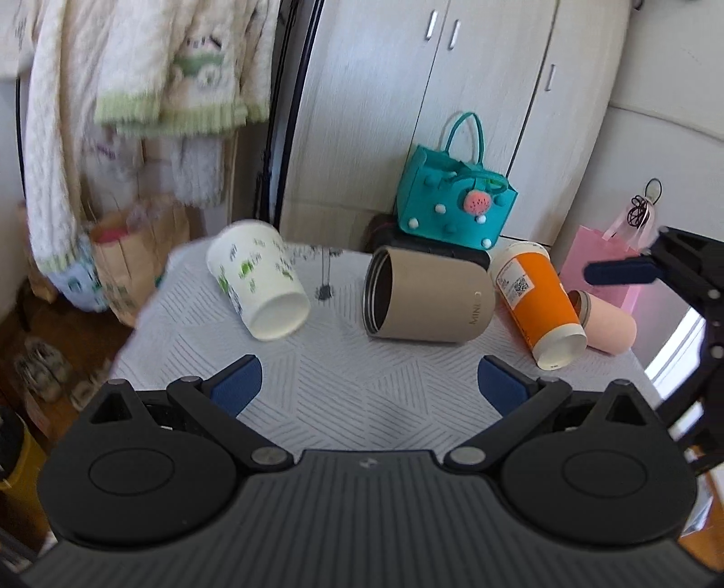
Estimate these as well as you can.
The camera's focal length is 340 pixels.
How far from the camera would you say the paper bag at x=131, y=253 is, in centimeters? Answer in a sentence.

Relative to the camera, the paper bag at x=131, y=253 sits at a depth of 72.3 centimeters.

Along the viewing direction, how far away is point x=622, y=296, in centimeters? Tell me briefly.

The distance between the lens and point x=622, y=296 is 76.2 centimeters.

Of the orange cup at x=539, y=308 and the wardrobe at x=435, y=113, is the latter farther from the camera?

yes

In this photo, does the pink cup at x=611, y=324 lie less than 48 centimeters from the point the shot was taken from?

yes

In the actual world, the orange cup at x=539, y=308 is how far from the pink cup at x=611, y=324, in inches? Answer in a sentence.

The Euclidean distance from the orange cup at x=539, y=308 to the pink cup at x=611, y=324 measures 5.2 inches.

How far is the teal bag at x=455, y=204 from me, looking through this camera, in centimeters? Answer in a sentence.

Relative to the camera, the teal bag at x=455, y=204 sits at a depth of 82.6 centimeters.

